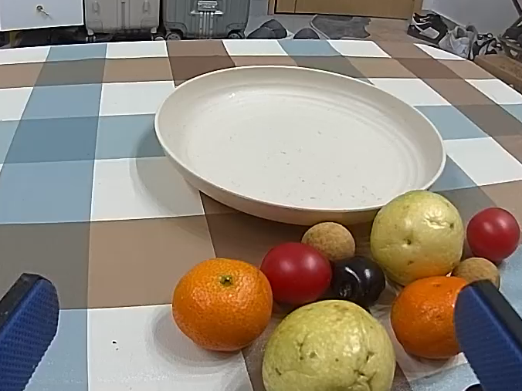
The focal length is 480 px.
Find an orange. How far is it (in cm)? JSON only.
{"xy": [222, 300], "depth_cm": 17.6}
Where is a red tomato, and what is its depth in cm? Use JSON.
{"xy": [299, 272], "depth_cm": 20.5}
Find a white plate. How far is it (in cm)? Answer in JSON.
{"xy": [287, 143], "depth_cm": 34.0}
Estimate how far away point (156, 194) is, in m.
0.282
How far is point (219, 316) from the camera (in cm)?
17.3
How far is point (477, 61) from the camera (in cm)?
158.2
